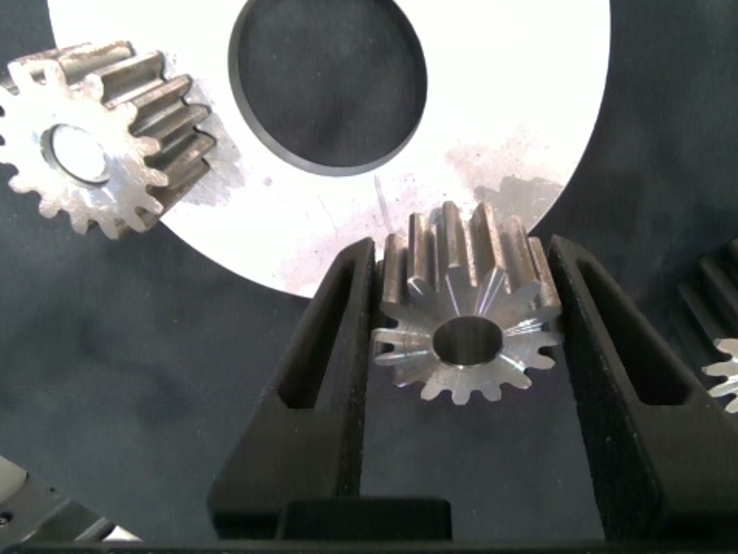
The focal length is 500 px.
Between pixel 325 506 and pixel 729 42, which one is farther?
pixel 729 42

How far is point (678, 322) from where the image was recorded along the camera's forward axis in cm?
15.3

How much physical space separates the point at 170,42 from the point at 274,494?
0.378ft

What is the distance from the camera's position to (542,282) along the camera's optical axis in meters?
0.101

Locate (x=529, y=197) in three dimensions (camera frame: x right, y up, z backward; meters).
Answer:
(0.045, 0.022, -0.138)

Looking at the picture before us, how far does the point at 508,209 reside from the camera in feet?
0.462

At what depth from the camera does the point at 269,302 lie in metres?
0.181

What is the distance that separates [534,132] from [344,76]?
0.053 metres

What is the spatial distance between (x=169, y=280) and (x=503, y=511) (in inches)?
6.99

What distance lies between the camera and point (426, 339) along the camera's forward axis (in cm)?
10.6

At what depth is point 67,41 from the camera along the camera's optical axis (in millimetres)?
134

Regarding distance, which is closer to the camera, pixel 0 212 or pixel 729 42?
pixel 729 42

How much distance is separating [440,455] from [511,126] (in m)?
0.145

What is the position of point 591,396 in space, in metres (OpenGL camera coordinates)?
(0.040, -0.021, -0.086)

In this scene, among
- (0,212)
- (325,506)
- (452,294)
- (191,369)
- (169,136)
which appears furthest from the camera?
(191,369)

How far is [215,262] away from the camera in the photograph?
0.175m

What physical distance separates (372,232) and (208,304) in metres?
0.071

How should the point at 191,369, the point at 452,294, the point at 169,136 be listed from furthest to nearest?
the point at 191,369 → the point at 169,136 → the point at 452,294

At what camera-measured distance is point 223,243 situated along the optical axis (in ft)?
0.531

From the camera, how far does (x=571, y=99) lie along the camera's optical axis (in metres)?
0.122

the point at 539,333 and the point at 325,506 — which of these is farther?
the point at 539,333

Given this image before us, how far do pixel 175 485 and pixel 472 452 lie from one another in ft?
0.479

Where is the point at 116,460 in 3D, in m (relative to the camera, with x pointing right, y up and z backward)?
(-0.118, -0.086, -0.246)
